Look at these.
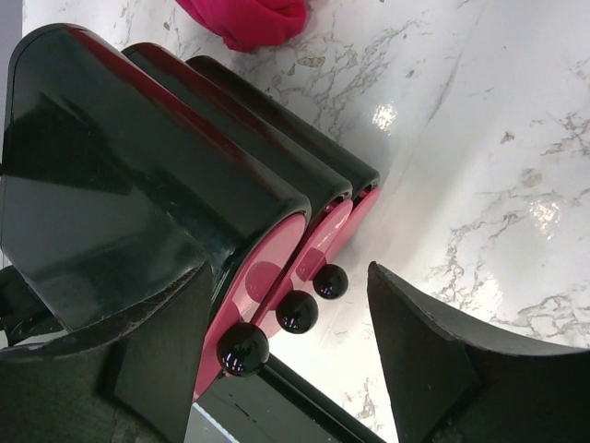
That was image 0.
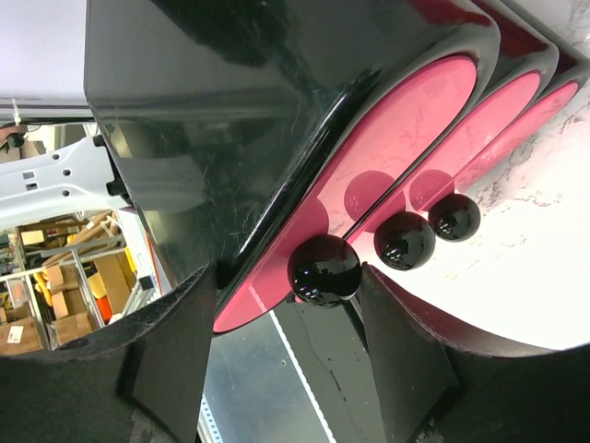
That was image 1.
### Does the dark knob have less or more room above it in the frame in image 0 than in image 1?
More

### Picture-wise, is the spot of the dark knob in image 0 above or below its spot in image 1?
Below

